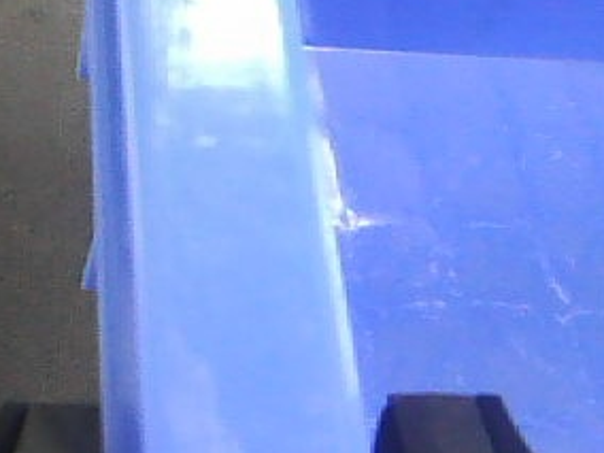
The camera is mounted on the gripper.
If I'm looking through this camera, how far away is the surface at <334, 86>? 0.365 metres.
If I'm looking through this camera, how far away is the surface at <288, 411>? 0.088 metres.
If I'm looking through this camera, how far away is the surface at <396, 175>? 0.346 metres.
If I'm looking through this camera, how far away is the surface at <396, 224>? 0.333 metres.
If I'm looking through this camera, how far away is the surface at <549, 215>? 0.329 metres.
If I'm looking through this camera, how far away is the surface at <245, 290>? 0.092 metres.
